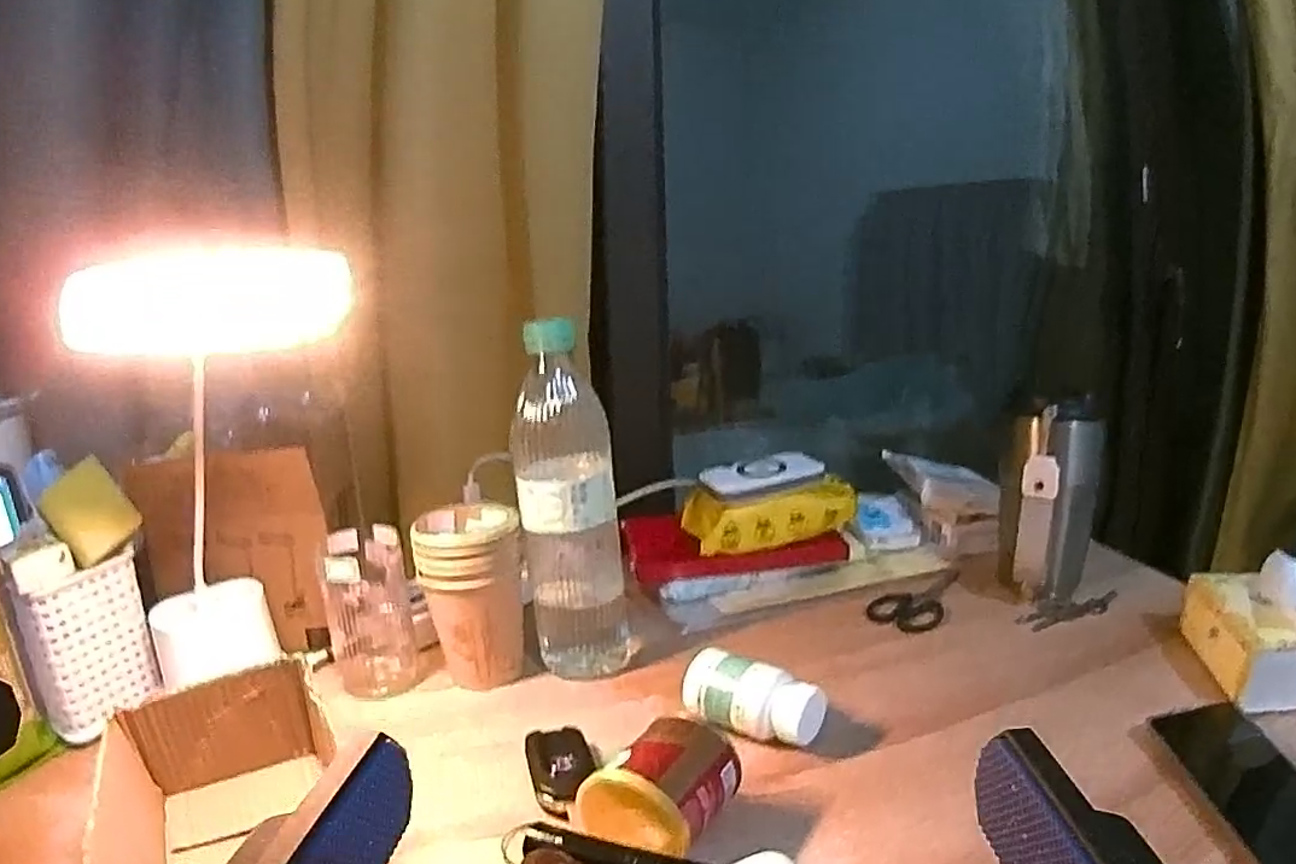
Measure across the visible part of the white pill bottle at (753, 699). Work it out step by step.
Actual size ≈ 8.4 cm
Endpoints: (683, 676), (823, 722)
Size in pixels = √((823 − 683)² + (722 − 676)²) = 147 px
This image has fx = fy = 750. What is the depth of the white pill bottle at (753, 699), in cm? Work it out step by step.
Depth = focal length × actual size / size in pixels = 750 × 8.4 / 147 = 42.9 cm
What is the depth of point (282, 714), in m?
0.38
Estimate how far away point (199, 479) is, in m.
0.41
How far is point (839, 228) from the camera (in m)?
0.80
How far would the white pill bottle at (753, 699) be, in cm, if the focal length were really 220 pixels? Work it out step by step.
Depth = focal length × actual size / size in pixels = 220 × 8.4 / 147 = 12.6 cm
